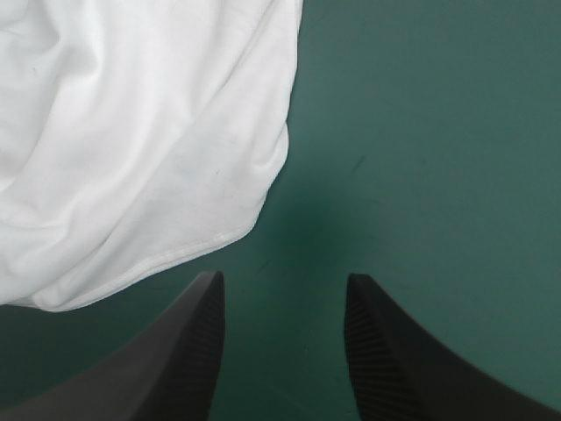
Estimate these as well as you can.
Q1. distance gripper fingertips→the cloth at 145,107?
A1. Distance is 7 inches.

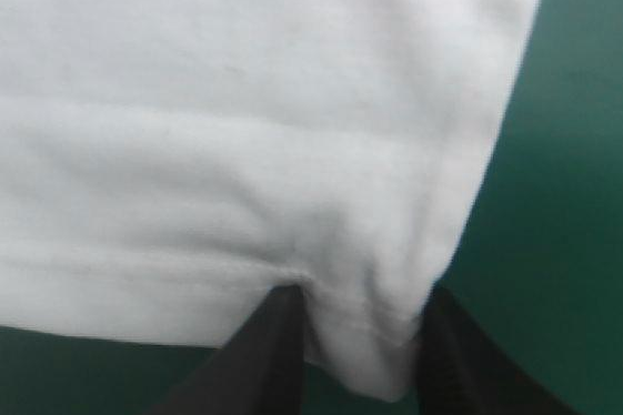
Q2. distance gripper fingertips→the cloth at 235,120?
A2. Distance is 2 inches.

